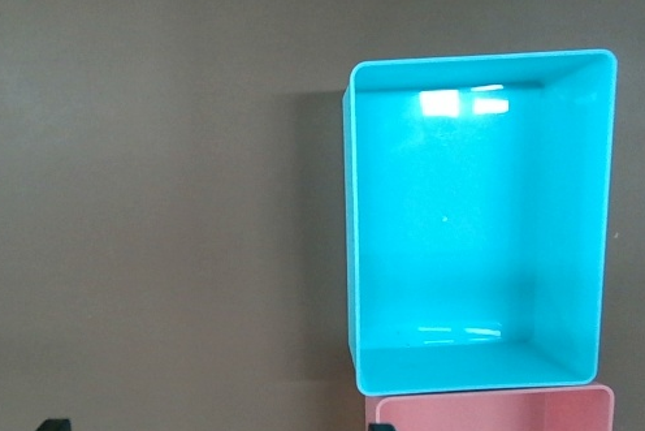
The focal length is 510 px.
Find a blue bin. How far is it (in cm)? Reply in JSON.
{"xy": [480, 154], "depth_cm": 55.3}
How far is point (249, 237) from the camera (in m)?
0.57
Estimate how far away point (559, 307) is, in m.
0.54
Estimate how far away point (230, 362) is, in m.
0.59
